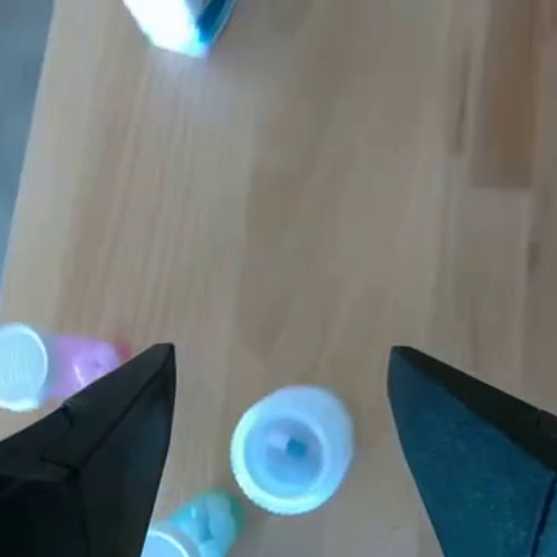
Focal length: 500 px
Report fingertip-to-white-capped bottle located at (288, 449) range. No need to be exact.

Approx. 39 mm.

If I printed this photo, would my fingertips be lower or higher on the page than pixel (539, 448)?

Higher.

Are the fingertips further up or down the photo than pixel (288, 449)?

Up.

